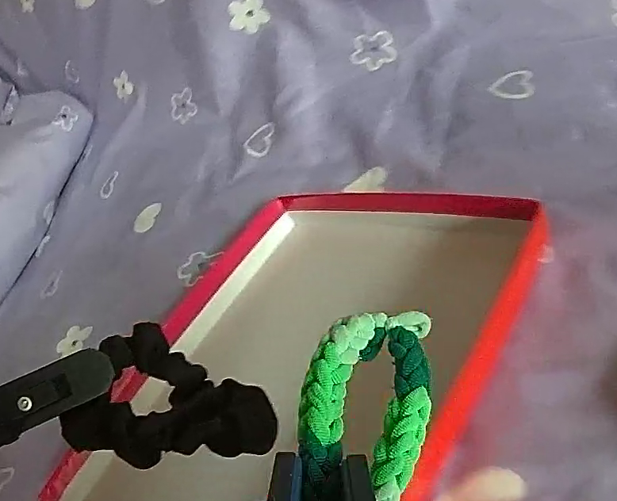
estimated depth of the spot at pixel (134,131) - 604 millimeters
lens-to-spot at pixel (2,254) distance - 565 millimeters
the spot at pixel (389,491) distance to camera - 115 millimeters
the spot at pixel (57,253) depth value - 571 millimeters
the spot at pixel (557,441) depth (from camera) - 167 millimeters
camera-to-spot at pixel (59,284) distance - 507 millimeters
the spot at pixel (329,281) depth (from camera) - 317 millimeters
